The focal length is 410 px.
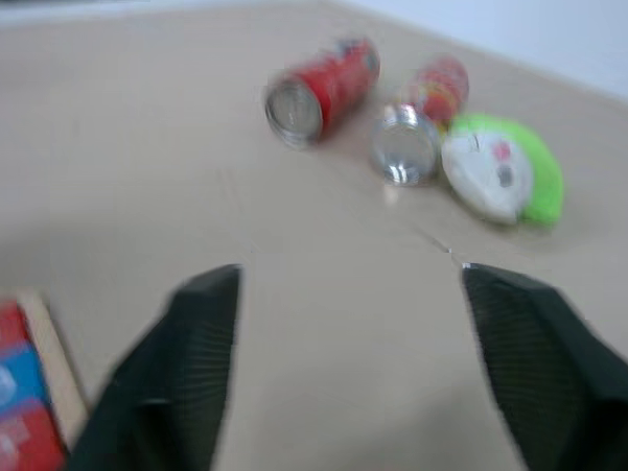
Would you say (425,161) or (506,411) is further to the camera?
(425,161)

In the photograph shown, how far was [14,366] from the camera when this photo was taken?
0.173 metres

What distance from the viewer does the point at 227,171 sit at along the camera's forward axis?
29.8 centimetres

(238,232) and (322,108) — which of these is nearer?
(238,232)

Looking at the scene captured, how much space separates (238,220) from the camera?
0.257m

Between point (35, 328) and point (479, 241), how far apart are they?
24.1cm

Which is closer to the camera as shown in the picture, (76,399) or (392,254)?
(76,399)

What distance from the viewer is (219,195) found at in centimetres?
27.7

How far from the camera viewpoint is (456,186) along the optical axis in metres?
0.254

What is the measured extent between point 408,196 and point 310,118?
10.2 centimetres

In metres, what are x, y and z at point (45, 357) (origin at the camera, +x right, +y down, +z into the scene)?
(-0.120, 0.055, 0.181)

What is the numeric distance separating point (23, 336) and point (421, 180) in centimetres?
25.1

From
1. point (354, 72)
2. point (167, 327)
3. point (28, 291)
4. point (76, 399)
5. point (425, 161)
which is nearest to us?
point (167, 327)

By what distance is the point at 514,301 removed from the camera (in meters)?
0.078

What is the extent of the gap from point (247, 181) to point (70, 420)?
0.586 feet

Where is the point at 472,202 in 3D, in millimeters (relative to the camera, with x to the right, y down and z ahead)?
(99, -21, 256)

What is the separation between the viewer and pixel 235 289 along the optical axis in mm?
96

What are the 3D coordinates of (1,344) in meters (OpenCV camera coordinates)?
(-0.139, 0.048, 0.180)

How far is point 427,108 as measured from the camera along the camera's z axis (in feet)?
1.015

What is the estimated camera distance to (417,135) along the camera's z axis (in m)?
0.281

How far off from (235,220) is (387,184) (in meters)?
0.110

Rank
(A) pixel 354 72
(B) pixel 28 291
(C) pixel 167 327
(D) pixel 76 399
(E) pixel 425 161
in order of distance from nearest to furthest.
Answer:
(C) pixel 167 327 → (D) pixel 76 399 → (B) pixel 28 291 → (E) pixel 425 161 → (A) pixel 354 72

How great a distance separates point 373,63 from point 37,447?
387 mm
